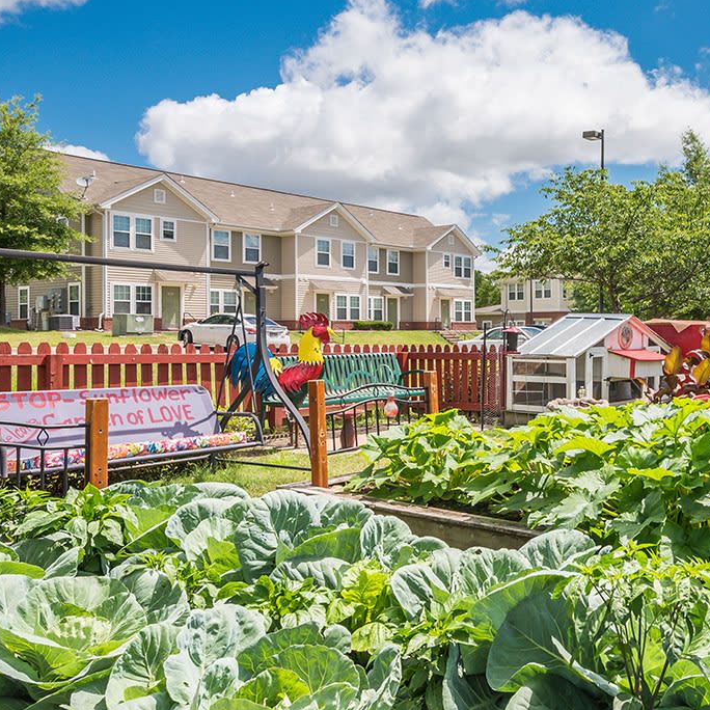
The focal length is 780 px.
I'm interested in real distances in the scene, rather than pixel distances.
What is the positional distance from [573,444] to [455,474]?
0.87 m

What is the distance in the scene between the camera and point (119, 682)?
1.97 m

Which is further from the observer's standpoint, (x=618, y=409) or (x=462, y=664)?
(x=618, y=409)

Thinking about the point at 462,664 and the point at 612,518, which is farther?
the point at 612,518

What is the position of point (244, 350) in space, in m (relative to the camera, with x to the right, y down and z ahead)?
(-1.23, -0.05, 8.74)

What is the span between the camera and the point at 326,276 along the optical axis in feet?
137

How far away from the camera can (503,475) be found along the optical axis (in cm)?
380

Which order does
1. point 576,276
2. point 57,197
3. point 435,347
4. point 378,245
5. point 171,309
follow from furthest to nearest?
point 378,245
point 171,309
point 57,197
point 576,276
point 435,347

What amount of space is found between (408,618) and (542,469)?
1644mm

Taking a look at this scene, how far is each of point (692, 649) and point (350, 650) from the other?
86cm

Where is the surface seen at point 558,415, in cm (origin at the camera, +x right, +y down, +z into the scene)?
(107, 32, 410)

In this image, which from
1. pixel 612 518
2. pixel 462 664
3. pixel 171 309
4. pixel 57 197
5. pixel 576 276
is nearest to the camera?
pixel 462 664

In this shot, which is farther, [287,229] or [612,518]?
[287,229]

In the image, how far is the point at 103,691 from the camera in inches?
81.6

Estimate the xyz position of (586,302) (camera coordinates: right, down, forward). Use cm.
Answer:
(806, -182, 2712)

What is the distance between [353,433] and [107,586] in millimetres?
6445

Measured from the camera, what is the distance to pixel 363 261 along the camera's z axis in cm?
4383

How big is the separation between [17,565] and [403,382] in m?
10.2

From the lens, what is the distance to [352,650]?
2.12 meters

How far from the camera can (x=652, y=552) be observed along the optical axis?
2017 mm

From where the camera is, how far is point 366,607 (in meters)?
2.27

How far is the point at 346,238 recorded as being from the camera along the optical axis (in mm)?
42930

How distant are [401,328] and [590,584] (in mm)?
44835
